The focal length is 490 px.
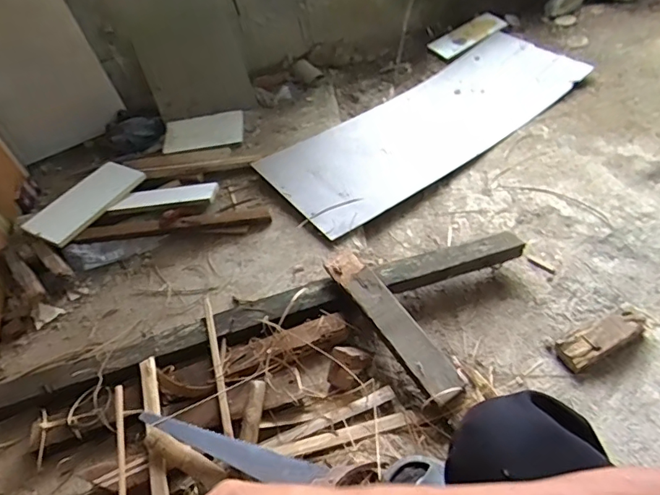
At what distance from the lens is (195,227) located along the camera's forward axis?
1.21 m

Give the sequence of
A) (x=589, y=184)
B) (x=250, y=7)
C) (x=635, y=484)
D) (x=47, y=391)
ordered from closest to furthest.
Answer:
(x=635, y=484)
(x=47, y=391)
(x=589, y=184)
(x=250, y=7)

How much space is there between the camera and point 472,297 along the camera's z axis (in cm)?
101.3

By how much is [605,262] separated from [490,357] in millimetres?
354

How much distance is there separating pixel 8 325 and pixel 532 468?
1.14m

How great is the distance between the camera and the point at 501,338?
0.94 m

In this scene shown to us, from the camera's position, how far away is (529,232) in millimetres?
1115

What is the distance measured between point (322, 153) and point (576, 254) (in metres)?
0.68

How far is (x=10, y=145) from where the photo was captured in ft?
4.54

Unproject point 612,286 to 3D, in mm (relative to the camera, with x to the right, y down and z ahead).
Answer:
(577, 79, 991)

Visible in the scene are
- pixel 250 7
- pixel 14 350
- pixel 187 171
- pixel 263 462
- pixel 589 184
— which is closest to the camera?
pixel 263 462

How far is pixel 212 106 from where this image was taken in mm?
1552

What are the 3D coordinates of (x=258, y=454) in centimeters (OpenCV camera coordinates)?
(-11.5, 33.2, 77.7)

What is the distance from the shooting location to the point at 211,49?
149.4 centimetres

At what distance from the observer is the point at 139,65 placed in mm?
1459

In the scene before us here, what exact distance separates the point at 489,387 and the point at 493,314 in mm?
163

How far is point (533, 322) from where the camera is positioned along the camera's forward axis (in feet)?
3.16

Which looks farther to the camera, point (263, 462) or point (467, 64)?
point (467, 64)

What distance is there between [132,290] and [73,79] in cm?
70.4

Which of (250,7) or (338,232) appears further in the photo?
(250,7)

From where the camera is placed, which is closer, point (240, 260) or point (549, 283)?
point (549, 283)

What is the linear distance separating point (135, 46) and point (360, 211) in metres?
0.86

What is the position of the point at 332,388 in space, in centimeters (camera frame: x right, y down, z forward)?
(0.4, 25.6, 88.2)
